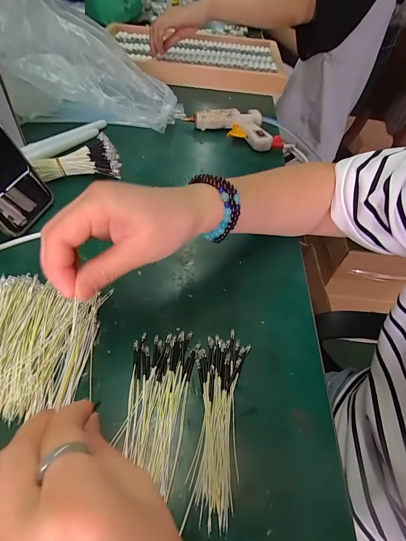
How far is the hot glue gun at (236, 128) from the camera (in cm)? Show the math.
Endpoints: (195, 113), (283, 146)
Physical size ≈ 16.8 cm
Size in pixels = √((283 − 195)² + (146 − 113)²) = 94 px
Focal length ≈ 290 px
Depth = focal length × physical size / size in pixels = 290 × 16.8 / 94 = 51.8 cm
